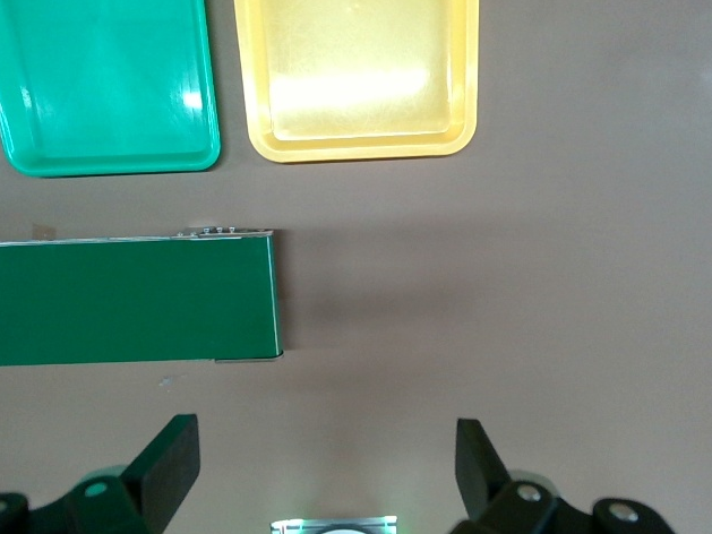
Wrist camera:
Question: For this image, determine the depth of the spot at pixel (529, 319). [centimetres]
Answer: Roughly 59.8 cm from the viewpoint.

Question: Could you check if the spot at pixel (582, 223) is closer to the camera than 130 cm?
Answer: yes

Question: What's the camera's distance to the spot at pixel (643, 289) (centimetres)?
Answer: Its depth is about 58.7 cm.

